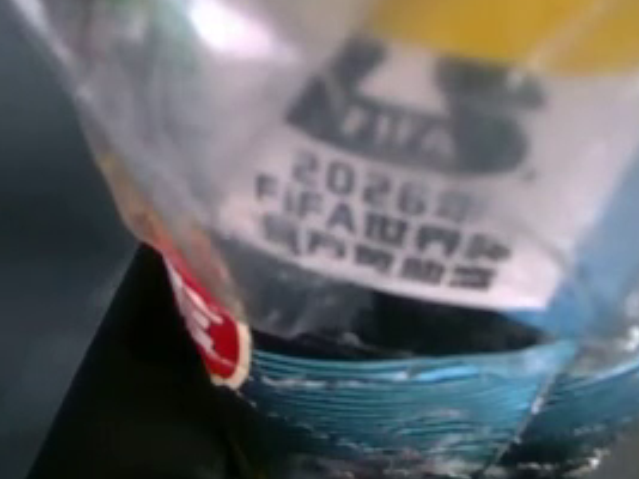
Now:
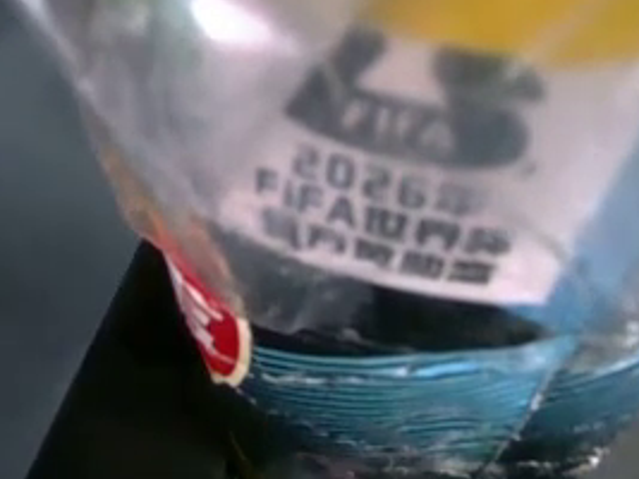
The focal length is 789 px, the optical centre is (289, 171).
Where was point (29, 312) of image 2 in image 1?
[23, 237]
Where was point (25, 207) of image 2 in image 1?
[24, 122]
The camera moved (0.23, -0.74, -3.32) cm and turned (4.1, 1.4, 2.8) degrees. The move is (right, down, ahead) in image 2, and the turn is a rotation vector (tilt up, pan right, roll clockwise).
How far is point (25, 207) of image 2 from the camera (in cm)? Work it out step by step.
Match in image 1: (24, 122)
Lens distortion: small
With the camera's turn undone = (24, 122) rotated by (-4.1, -1.4, -2.8) degrees = (2, 192)
Disparity in x = 2 - 25 = -23 px
Pixels from centre = 2 - 289 = -287 px
Depth = (focal length * move right - pixels from centre * move ahead) / disparity = (789 * 0.23 - (-287) * (-3.32)) / (-23) = (181.47 - 952.84) / (-23) = -771.37 / (-23) = 33.5 cm
